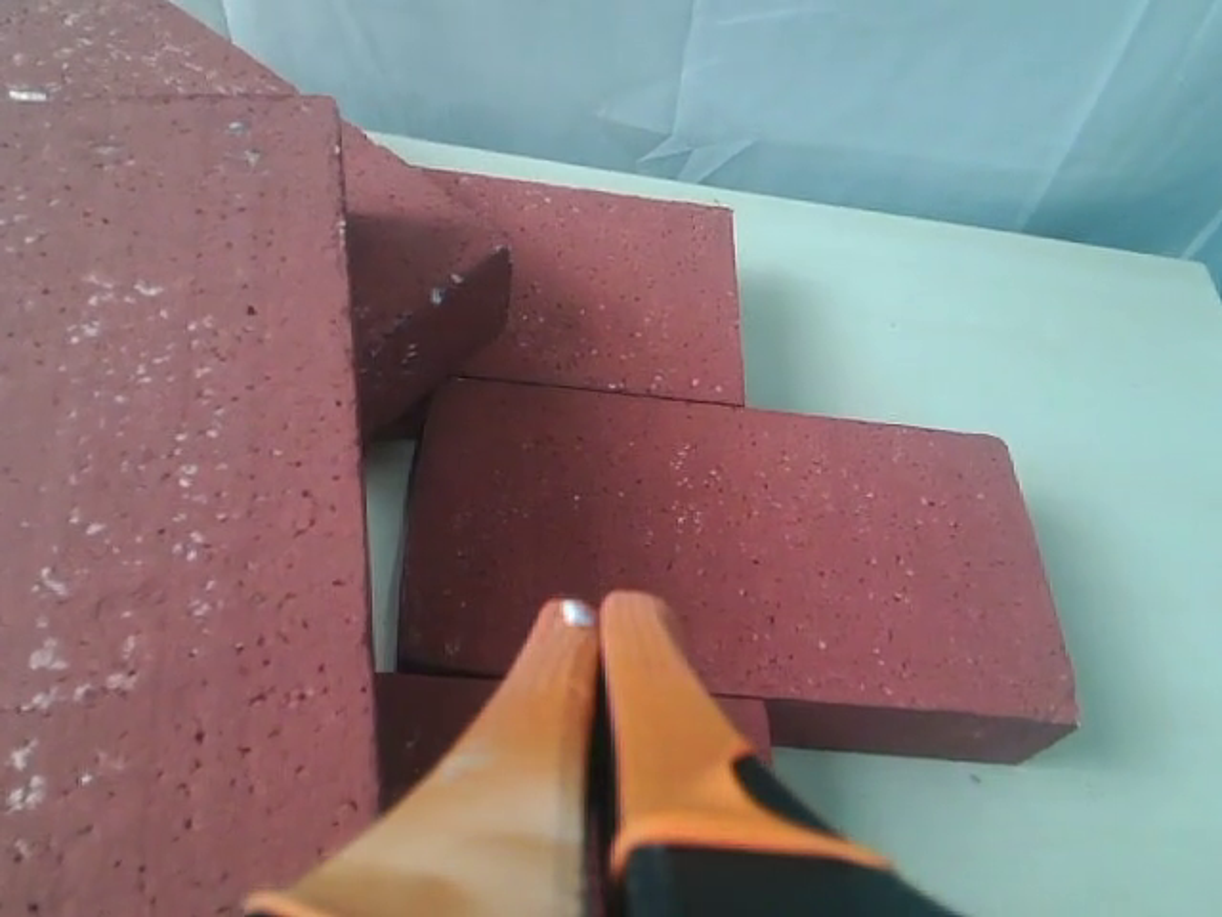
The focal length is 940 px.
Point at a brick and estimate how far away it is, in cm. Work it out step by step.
Pixel: (846, 564)
Endpoints: (409, 537), (1052, 608)
Apparent size = √((1052 - 409)² + (608 - 537)²) = 647 px
Real size ≈ 23.6 cm
Depth = focal length × real size / apparent size = 940 × 23.6 / 647 = 34.3 cm
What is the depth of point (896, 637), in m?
0.334
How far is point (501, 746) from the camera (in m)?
0.081
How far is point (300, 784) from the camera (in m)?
0.182
